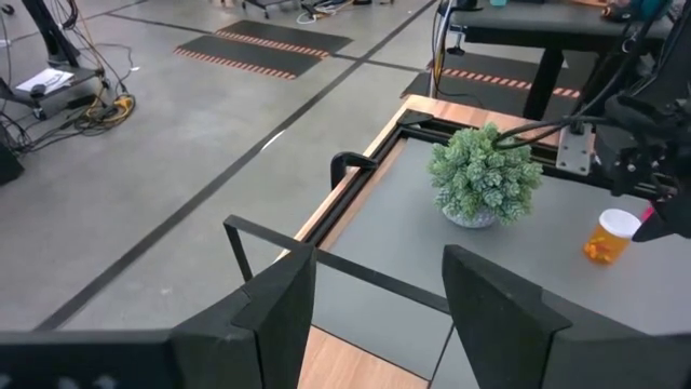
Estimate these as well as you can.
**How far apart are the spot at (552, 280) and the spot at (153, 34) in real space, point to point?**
421 cm

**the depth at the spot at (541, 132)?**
69 cm

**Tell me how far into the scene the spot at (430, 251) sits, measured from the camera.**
49 cm

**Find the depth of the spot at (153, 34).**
354 cm

